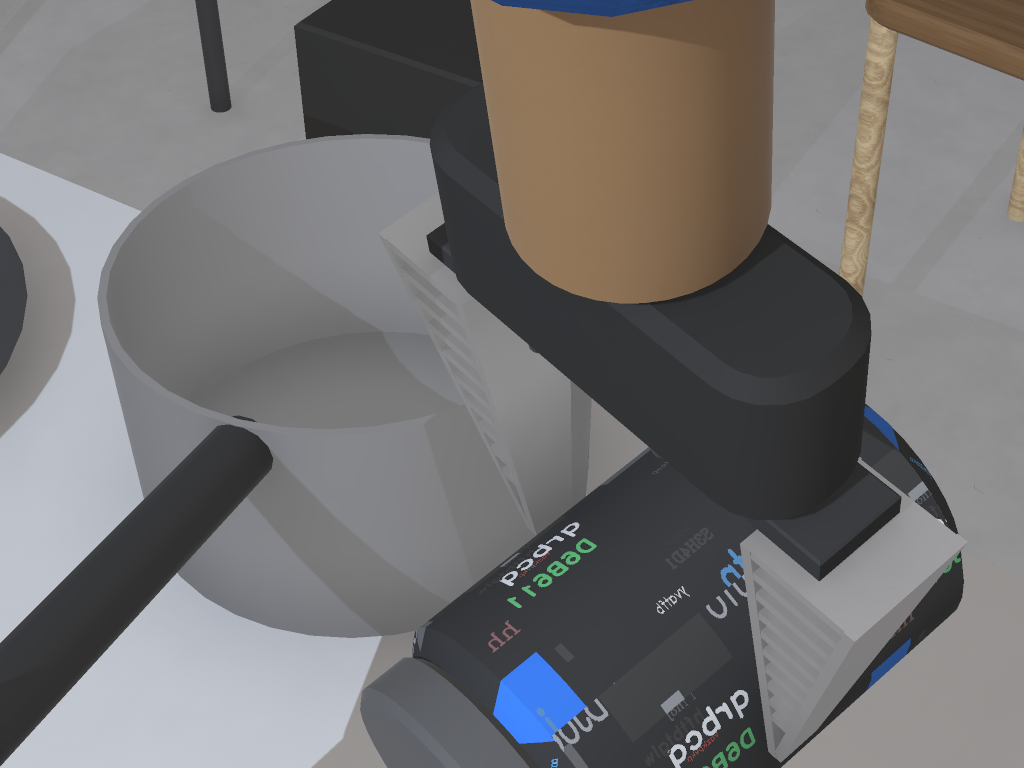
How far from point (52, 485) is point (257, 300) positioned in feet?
0.348

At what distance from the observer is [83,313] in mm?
759

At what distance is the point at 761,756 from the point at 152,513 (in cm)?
20.2

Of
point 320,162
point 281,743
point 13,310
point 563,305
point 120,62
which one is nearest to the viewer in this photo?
point 563,305

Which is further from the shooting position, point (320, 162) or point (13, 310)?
point (13, 310)

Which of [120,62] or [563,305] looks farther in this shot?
[120,62]

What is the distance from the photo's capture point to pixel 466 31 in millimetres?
1697

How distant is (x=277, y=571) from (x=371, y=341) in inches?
6.15

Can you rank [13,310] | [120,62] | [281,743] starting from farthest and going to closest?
[120,62] > [13,310] > [281,743]

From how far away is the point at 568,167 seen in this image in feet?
0.887

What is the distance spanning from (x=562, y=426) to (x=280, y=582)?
218mm

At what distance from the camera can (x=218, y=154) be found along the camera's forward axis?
236.2 centimetres

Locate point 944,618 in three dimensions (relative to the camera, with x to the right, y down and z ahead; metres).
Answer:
(0.102, 0.056, 0.430)

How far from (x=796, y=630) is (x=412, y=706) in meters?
0.096

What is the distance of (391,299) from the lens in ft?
2.391

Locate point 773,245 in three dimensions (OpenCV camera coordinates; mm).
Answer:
(43, -23, 301)

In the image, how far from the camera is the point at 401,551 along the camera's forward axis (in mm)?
593

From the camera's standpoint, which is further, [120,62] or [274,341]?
[120,62]

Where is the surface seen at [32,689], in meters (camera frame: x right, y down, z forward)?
(-0.121, 0.077, 0.457)

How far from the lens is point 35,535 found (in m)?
0.659

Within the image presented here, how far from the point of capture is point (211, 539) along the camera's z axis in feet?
1.990

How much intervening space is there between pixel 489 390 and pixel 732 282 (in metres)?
0.099

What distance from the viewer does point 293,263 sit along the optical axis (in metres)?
0.711
